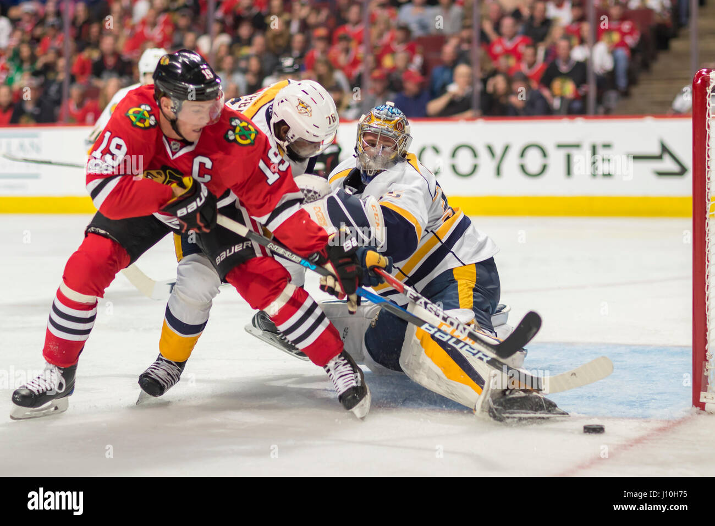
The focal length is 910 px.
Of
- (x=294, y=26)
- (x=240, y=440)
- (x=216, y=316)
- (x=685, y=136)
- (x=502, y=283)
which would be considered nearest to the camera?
(x=240, y=440)

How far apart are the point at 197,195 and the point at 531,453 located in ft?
3.62

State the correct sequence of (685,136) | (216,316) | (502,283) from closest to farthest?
(216,316), (502,283), (685,136)

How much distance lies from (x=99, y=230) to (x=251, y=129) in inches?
20.0

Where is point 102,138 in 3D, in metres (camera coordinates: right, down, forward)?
(-0.68, -0.33, 2.42)

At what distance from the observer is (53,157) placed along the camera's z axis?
9633mm

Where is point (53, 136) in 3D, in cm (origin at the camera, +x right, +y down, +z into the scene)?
(-323, -135, 967)

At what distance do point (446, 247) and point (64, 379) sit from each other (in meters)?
1.24

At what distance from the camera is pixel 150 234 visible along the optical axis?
2.64 metres

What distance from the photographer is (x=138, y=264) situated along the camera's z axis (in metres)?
6.02

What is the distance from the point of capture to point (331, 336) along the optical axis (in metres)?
2.65

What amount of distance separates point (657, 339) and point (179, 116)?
223 cm

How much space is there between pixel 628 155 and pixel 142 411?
686 cm

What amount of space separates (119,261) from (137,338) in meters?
1.22

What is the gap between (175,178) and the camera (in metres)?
2.55

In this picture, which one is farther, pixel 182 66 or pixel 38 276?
pixel 38 276

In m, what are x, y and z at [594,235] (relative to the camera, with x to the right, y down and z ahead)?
(1.92, -0.22, 7.38)

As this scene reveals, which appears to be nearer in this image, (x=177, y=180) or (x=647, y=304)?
(x=177, y=180)

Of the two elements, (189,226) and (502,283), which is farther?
(502,283)

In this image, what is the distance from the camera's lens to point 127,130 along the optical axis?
7.93 ft

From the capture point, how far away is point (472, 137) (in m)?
8.88

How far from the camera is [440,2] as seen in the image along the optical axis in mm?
9461

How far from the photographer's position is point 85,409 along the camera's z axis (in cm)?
268
